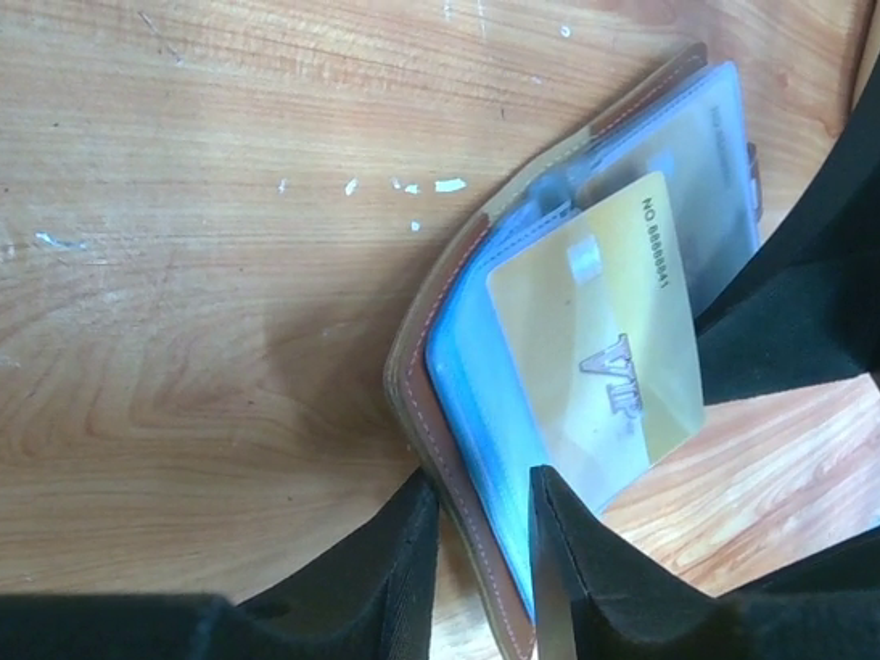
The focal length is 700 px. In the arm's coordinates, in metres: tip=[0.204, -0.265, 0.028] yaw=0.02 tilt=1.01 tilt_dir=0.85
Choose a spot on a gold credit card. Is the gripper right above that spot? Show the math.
Gold credit card: at (588, 290)
Where the gripper would land: (480, 476)
Error right in the image ≈ 0.036 m
Error up in the image ≈ 0.039 m
Image right, in the arm's axes = (cos(yaw), sin(yaw)) = (cos(0.02), sin(0.02)) = (1.000, 0.020)
Image up, in the arm's axes = (-sin(yaw), cos(yaw)) = (-0.020, 1.000)
Move = error right × image right + error up × image up = 0.036 × (1.000, 0.020) + 0.039 × (-0.020, 1.000) = (0.035, 0.040) m
Goal = tip + move = (0.204, -0.265) + (0.035, 0.040) = (0.239, -0.225) m
Distance to move = √(0.035² + 0.040²) = 0.053 m
Lined up (within 0.02 m)? 0.053 ≥ 0.02, so no
